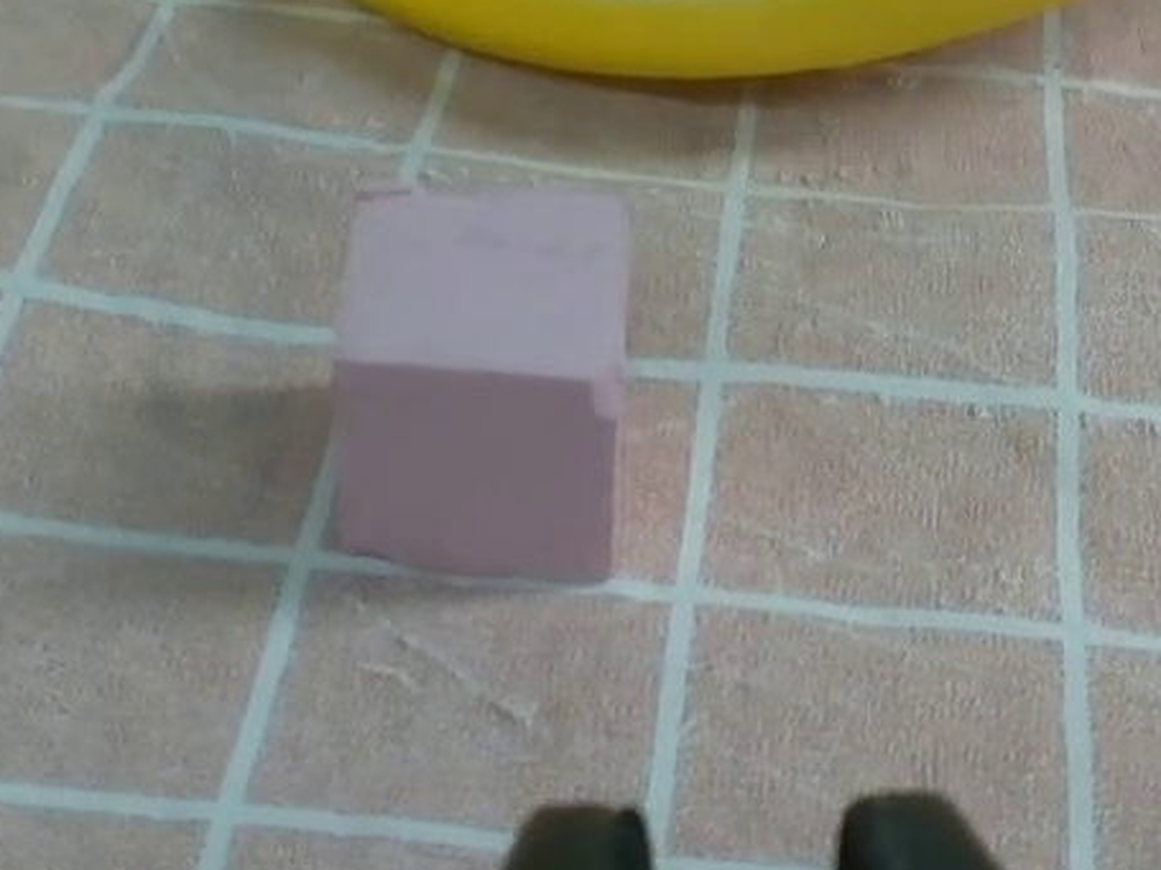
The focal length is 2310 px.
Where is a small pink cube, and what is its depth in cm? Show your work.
Location: (486, 274)
Opposite edges: (473, 575), (487, 195)
Size in the image = √((487 − 473)² + (575 − 195)²) = 380 px
Real size ≈ 4.7 cm
Distance = focal length × real size ÷ size in the image = 2310 × 4.7 ÷ 380 = 28.6 cm
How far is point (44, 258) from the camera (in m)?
0.33
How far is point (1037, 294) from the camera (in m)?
0.33
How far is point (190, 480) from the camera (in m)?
0.30
